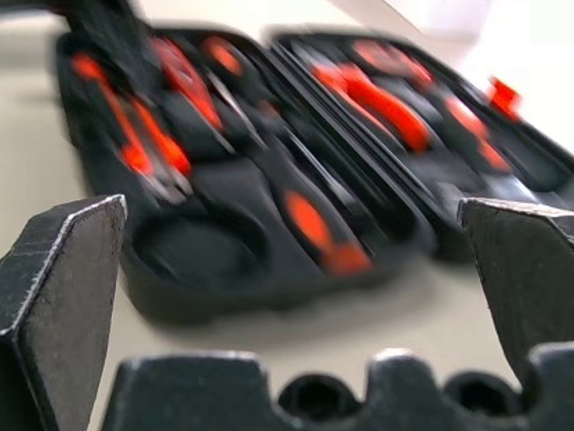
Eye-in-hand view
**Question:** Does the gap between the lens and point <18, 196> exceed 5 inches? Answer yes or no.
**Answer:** yes

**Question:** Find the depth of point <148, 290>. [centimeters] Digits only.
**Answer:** 19.9

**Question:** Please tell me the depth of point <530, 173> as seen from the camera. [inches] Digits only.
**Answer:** 12.9

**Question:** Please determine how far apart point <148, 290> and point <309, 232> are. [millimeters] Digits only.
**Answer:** 76

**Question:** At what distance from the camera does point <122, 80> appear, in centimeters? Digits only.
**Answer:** 29.4

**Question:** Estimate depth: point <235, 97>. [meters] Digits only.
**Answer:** 0.326

